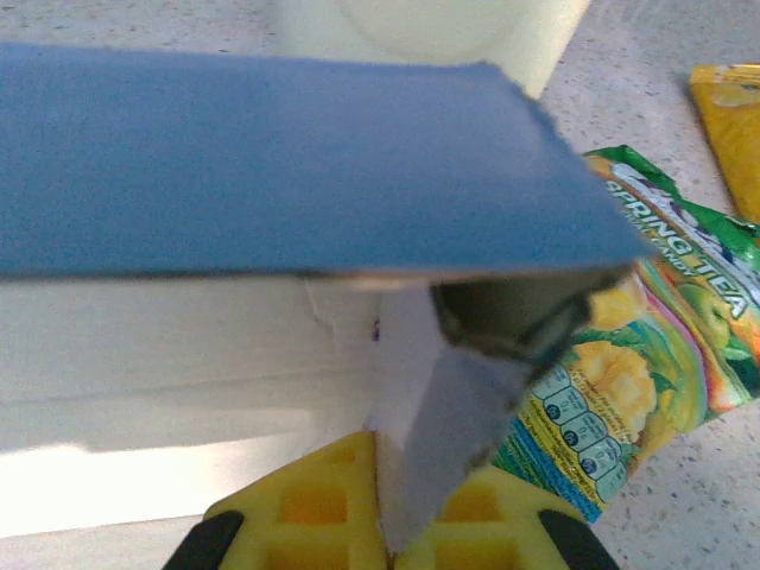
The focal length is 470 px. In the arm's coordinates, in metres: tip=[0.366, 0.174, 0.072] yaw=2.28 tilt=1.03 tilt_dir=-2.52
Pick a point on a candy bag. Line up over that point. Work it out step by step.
Candy bag: pixel (663, 359)
Spot straight below the gripper: (361, 505)
Error right in the picture ~ 0.088 m
Error up in the picture ~ 0.037 m
Picture right, in the arm's axes = (cos(yaw), sin(yaw)) = (cos(2.28), sin(2.28)) = (-0.651, 0.759)
Picture up, in the arm's axes = (-sin(yaw), cos(yaw)) = (-0.759, -0.651)
Move = error right * picture right + error up * picture up = 0.088 * (-0.651, 0.759) + 0.037 * (-0.759, -0.651) = (-0.085, 0.043) m
New position = tip + move = (0.366, 0.174) + (-0.085, 0.043) = (0.281, 0.217) m
Length of the move = sqrt((-0.085)**2 + 0.043**2) = 0.095 m
Lined up before moving (within 0.02 m)? 0.095 >= 0.02, so no
